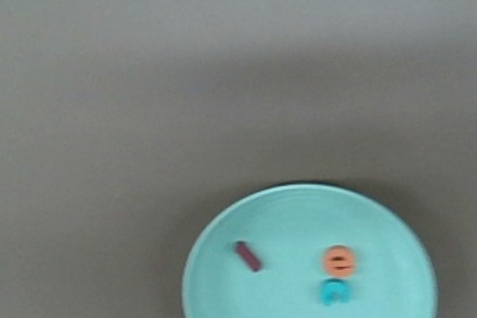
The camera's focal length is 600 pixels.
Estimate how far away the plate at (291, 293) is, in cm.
47.0
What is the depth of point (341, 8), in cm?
41.8
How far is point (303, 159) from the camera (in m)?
0.46
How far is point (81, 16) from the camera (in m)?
0.43
